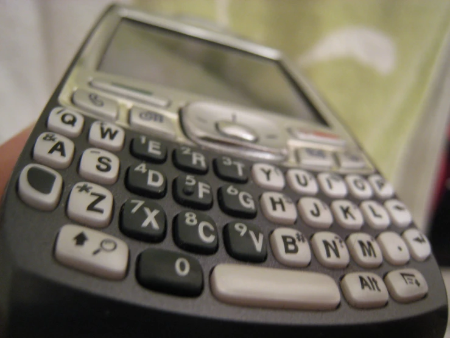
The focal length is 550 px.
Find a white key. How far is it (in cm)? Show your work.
Location: (274, 287)
Edge pixels: (209, 281), (340, 294)
Span in pixels = √((340 - 209)² + (294 - 281)²) = 132 px
True span ≈ 1.5 cm
Depth = focal length · true span / span in pixels = 550 · 1.5 / 132 = 6.2 cm
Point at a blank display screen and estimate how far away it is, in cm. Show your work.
Location: (203, 69)
Edge pixels: (109, 43), (321, 120)
Span in pixels = √((321 - 109)² + (120 - 43)²) = 226 px
True span ≈ 4.5 cm
Depth = focal length · true span / span in pixels = 550 · 4.5 / 226 = 11.0 cm
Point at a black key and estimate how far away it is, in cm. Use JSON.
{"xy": [170, 273], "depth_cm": 5.9}
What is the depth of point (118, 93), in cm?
8.0
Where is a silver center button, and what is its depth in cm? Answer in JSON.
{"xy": [236, 131], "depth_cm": 8.3}
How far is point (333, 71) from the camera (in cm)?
13.0
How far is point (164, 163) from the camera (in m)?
0.071
